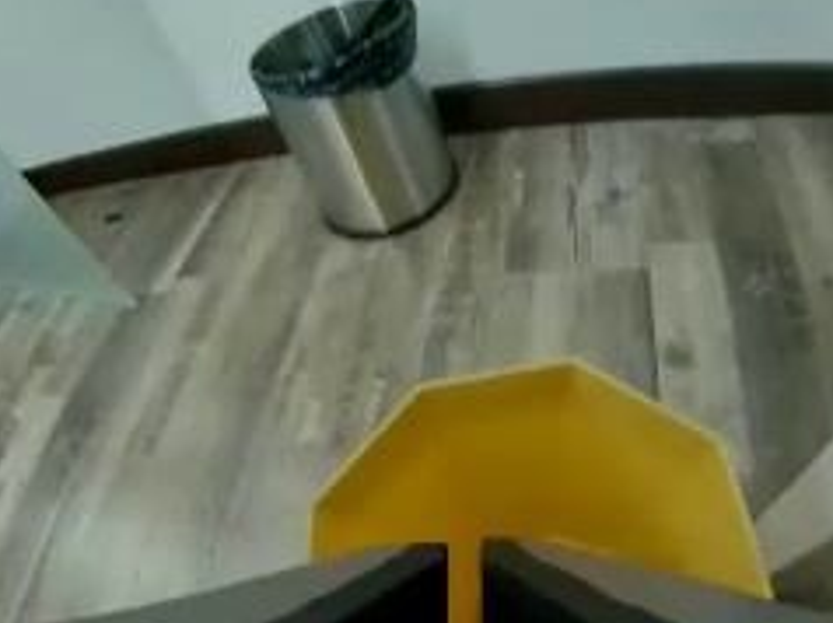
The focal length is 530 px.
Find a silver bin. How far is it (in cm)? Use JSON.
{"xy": [355, 113], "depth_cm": 66.3}
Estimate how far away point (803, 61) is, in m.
0.747
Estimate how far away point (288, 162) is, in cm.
101.0
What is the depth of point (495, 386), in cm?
30.1
